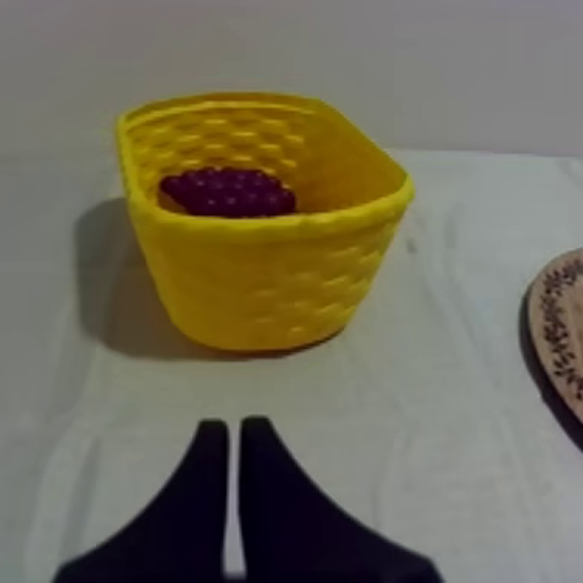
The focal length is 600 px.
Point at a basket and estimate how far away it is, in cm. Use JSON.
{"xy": [265, 272], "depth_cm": 36.2}
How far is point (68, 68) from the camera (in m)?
0.651
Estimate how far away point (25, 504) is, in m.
0.317
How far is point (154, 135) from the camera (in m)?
0.512
